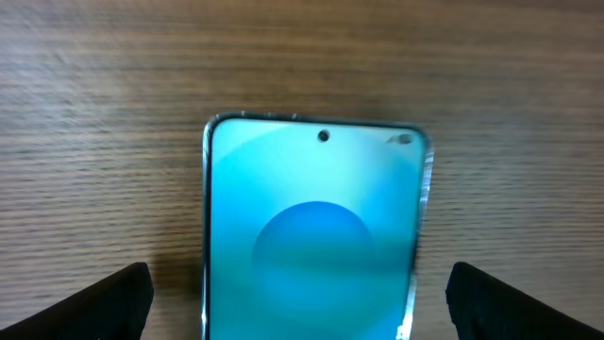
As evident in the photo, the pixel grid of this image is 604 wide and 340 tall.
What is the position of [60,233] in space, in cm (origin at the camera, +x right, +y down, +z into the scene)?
(-7.7, 2.0, 9.7)

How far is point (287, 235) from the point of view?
95 millimetres

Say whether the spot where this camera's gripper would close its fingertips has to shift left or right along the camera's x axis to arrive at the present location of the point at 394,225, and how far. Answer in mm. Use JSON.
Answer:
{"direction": "right", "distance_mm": 31}

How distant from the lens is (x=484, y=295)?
7.8 centimetres

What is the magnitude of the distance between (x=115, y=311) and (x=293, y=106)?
0.249 ft

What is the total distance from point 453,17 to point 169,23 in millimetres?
94

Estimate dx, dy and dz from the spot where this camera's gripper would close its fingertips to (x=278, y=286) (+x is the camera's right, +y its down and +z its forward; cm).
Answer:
(-0.6, 0.3, 0.1)

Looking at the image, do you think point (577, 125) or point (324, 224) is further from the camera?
point (577, 125)

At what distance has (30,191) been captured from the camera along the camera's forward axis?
0.308ft

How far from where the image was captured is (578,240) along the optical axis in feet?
0.413

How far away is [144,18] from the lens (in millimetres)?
91

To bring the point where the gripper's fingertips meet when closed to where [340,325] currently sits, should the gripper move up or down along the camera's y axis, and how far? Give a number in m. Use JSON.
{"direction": "down", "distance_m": 0.018}

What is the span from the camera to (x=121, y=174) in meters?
0.097

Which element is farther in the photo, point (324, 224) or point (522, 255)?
point (522, 255)

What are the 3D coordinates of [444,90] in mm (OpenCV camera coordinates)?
(50, -29, 108)

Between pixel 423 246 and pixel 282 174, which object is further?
pixel 423 246

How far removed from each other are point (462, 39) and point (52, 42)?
131 mm

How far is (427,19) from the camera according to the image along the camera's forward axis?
103 millimetres

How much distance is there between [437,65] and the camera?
10.6 cm

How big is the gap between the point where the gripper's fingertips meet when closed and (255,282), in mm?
14

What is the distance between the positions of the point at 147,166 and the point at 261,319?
61 mm

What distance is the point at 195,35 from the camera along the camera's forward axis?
94 millimetres

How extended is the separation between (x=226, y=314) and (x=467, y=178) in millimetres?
98

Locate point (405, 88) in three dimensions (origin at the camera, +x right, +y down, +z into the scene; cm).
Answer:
(3.6, -2.9, 10.6)
